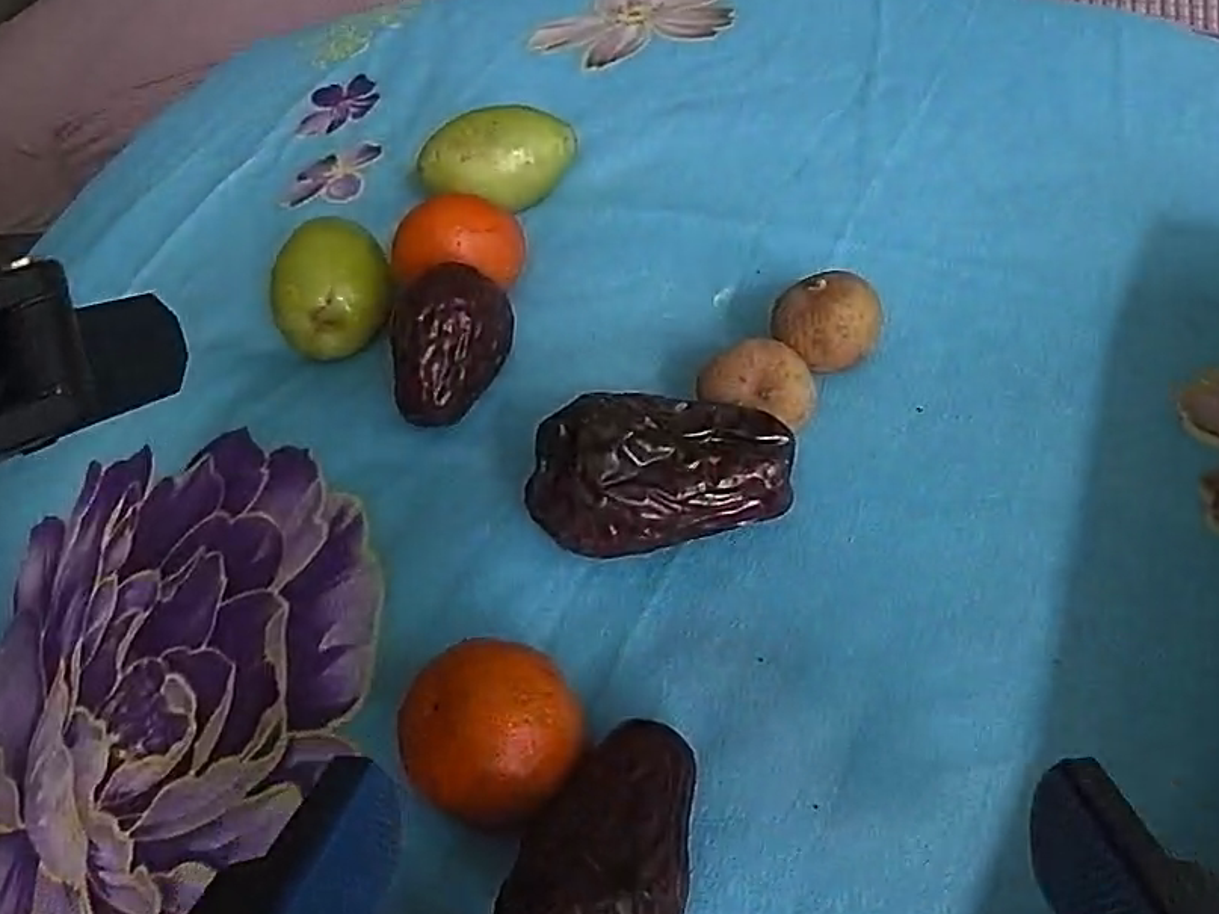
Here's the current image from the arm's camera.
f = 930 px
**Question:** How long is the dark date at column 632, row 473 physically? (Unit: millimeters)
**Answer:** 53 millimeters.

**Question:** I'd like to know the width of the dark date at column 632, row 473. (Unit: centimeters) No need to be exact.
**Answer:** 3 centimeters.

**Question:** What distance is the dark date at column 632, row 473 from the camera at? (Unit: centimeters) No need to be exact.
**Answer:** 18 centimeters.

